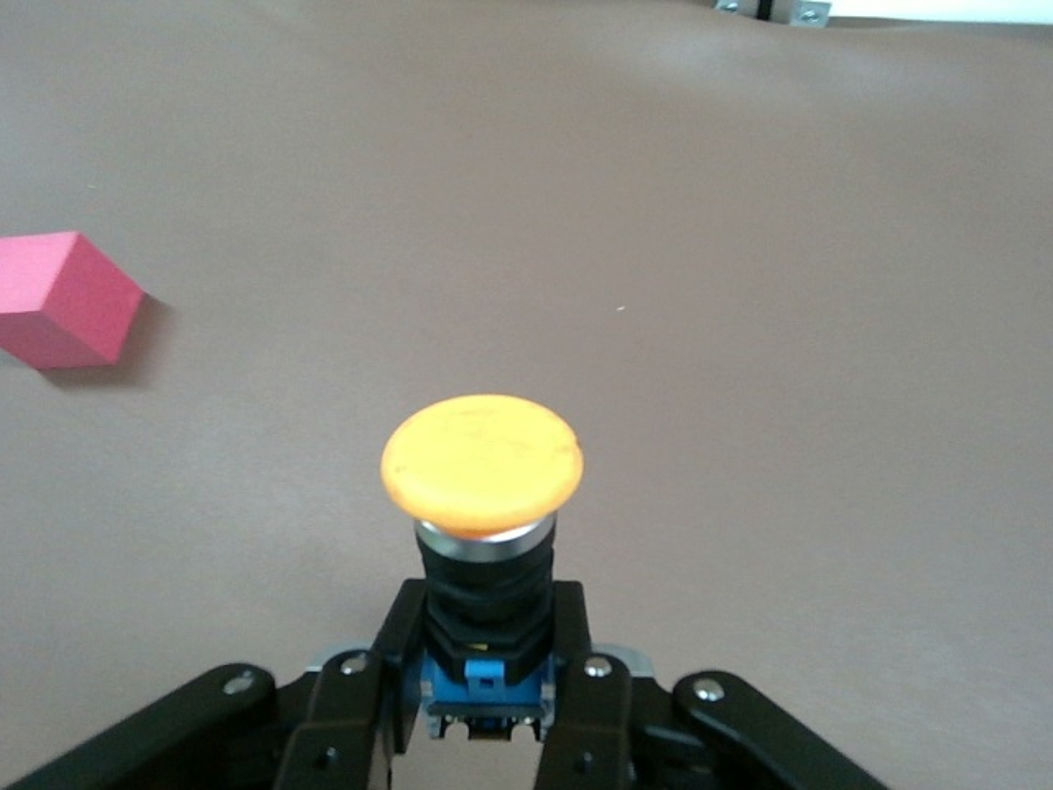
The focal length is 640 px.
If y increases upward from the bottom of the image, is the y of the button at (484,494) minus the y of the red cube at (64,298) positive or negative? negative
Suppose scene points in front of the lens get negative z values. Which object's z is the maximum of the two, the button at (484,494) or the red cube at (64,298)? the button
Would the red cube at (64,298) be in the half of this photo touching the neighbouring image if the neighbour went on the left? yes
